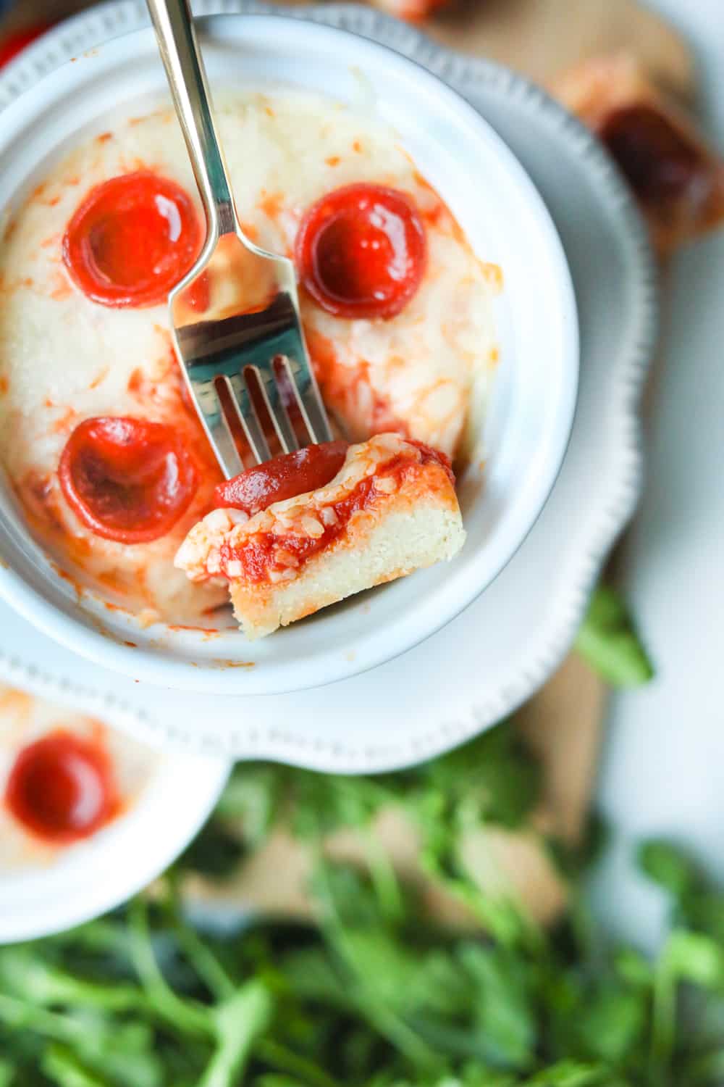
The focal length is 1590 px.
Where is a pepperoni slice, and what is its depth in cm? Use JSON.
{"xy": [132, 240], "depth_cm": 28.4}
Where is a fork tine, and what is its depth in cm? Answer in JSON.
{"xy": [217, 428], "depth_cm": 28.6}
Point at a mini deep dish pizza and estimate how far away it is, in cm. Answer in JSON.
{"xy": [330, 534], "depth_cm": 26.8}
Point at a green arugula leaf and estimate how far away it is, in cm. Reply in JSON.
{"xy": [612, 641], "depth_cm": 34.1}
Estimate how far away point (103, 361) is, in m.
0.28
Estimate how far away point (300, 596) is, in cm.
27.0
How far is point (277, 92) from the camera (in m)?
0.28
